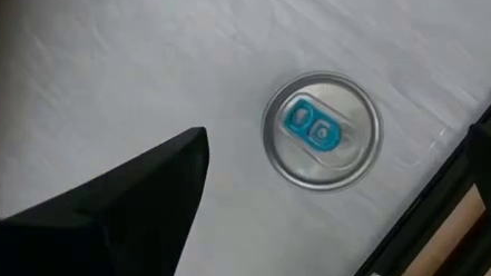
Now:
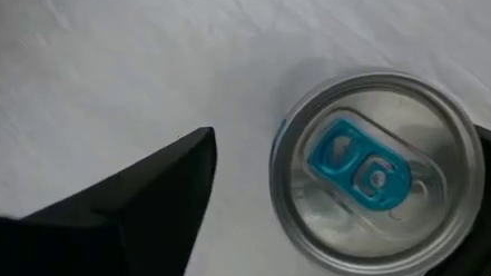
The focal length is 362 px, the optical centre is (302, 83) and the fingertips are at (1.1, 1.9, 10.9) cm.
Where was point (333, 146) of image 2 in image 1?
[297, 114]
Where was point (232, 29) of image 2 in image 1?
[233, 48]
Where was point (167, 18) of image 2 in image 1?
[183, 40]
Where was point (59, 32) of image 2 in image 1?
[100, 50]
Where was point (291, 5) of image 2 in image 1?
[278, 29]
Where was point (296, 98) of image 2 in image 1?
[274, 91]
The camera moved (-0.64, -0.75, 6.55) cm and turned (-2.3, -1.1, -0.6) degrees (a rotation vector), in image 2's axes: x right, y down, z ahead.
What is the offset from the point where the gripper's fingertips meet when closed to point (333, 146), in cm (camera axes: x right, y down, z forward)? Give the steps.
In image 1: (297, 114)
Lens distortion: small
With the camera's turn undone = (297, 114) rotated by (2.3, 1.1, 0.6) degrees = (304, 99)
Parallax in y = 99 - 146 = -47 px
Pixels from centre = 99 - 83 = 16 px
Depth = (focal length * move down - pixels from centre * move ahead) / parallax = (362 * (-0.75) - 16 * 6.55) / (-47) = (-271.5 - 104.8) / (-47) = -376.3 / (-47) = 8.0 cm
Right of the camera = (x - centre x) * depth / focal length = (333 - 302) * 8.0 / 362 = 0.7 cm
Down from the camera = (y - centre y) * depth / focal length = (146 - 83) * 8.0 / 362 = 1.4 cm
Offset = (right, down, depth) - fingertips = (0.7, 1.4, 8.0) - (1.1, 1.9, 10.9) = (-0.4, -0.5, -2.9) cm
Would the fingertips close on that exact spot? maybe
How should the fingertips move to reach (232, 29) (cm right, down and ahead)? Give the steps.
In image 1: (233, 48)
Lens distortion: small
With the camera's turn undone = (233, 48) rotated by (2.3, 1.1, 0.6) degrees = (240, 33)
Parallax in x = 240 - 232 = 8 px, too small to triangulate
Estimated depth ≈ 20.8 cm
Right of the camera = (x - centre x) * depth / focal length = (232 - 302) * 20.8 / 362 = -4.0 cm
Down from the camera = (y - centre y) * depth / focal length = (29 - 83) * 20.8 / 362 = -3.1 cm
Offset = (right, down, depth) - fingertips = (-4.0, -3.1, 20.8) - (1.1, 1.9, 10.9) = (-5.1, -5.0, 9.9) cm
Would the fingertips close on that exact spot? no
